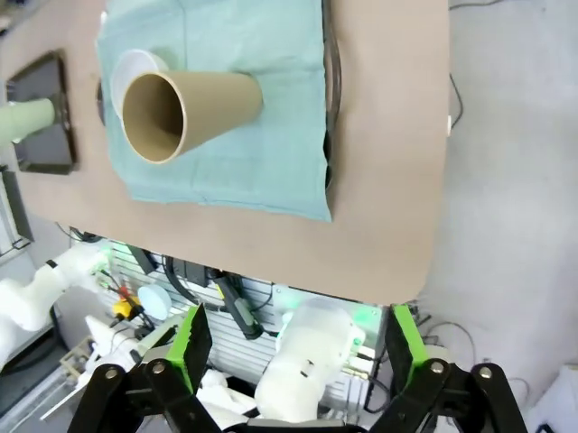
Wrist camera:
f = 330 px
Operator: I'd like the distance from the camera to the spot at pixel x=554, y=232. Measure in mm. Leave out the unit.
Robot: 1031
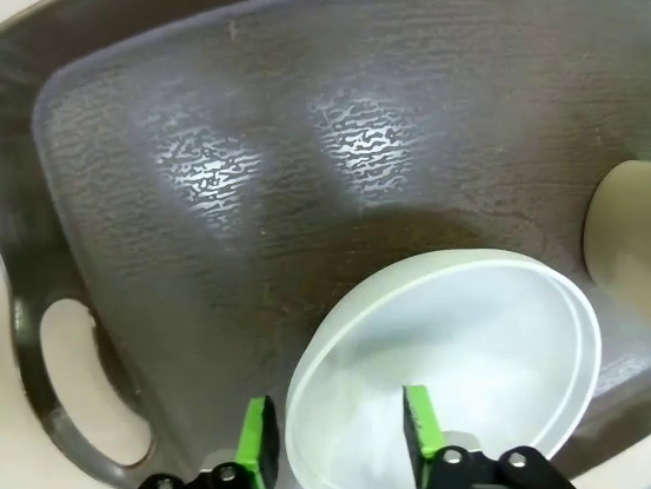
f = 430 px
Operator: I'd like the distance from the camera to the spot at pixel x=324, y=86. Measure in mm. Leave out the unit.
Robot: 135
